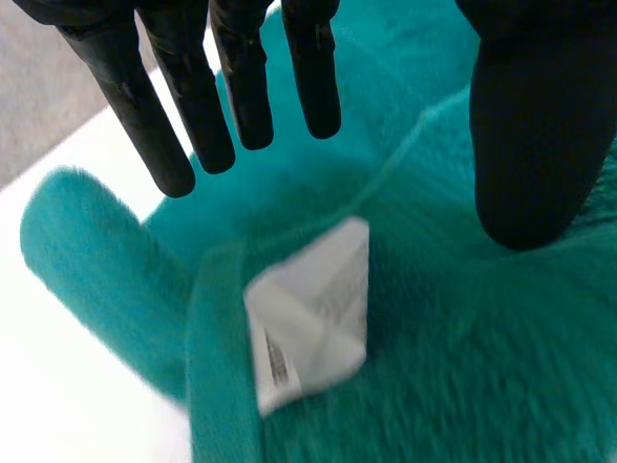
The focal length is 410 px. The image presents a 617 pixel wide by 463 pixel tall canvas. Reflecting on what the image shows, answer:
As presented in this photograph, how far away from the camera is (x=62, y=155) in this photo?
501mm

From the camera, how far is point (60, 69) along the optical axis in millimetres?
526

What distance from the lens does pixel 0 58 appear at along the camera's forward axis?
1.603 feet

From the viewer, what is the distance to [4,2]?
1.558 feet

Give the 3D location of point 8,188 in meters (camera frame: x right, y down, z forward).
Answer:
(-0.376, -0.054, 0.514)

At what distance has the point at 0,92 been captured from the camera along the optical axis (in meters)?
0.498

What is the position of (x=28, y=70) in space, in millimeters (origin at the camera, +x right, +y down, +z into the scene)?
(-347, -199, 508)

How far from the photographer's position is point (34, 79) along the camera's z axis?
0.513m

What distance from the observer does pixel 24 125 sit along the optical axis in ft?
1.715

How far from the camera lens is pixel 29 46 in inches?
19.70

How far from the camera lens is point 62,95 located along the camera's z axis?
21.10 inches

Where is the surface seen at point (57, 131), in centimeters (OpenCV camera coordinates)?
(-33.5, -13.3, 54.6)
